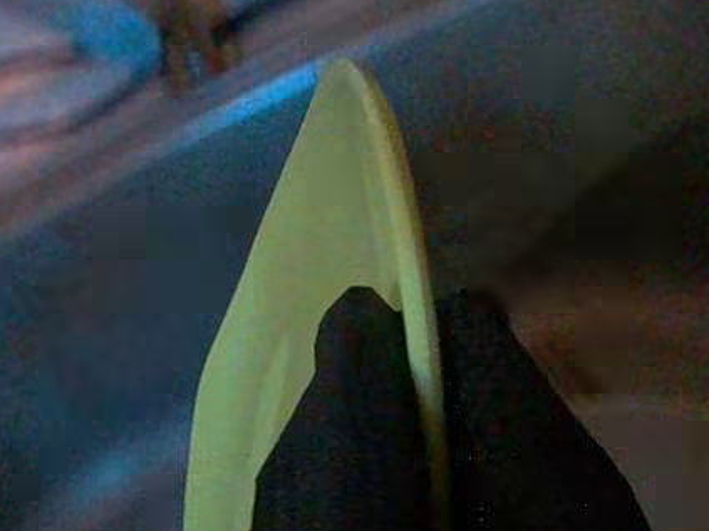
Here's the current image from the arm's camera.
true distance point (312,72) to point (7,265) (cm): 18.3
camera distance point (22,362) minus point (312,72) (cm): 5.7
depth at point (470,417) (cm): 6.9
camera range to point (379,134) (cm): 9.9
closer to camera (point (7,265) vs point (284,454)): point (284,454)
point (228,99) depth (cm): 31.6
